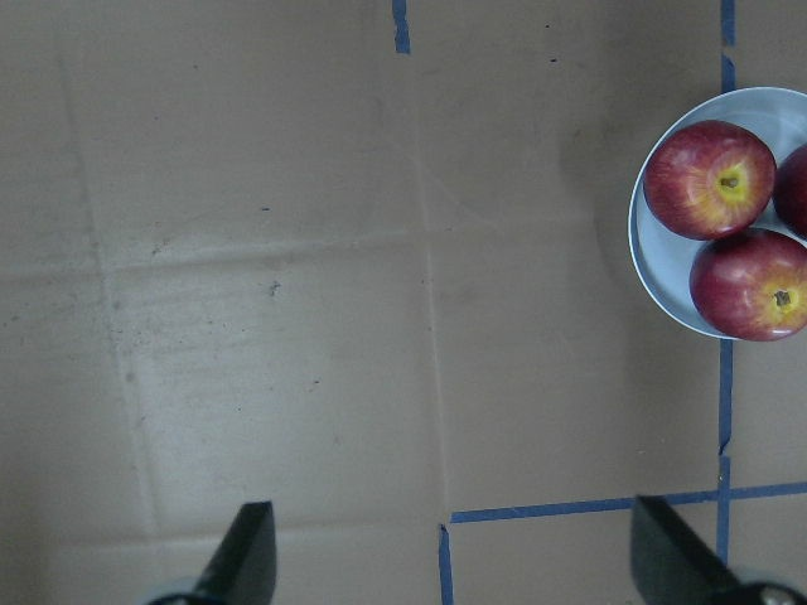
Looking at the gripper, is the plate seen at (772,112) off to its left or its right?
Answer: right
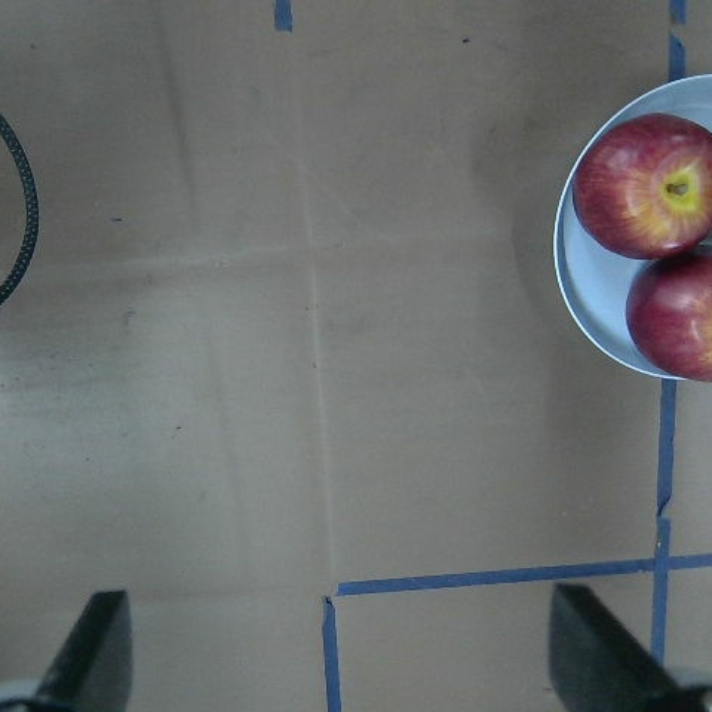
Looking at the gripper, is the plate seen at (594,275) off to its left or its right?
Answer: right
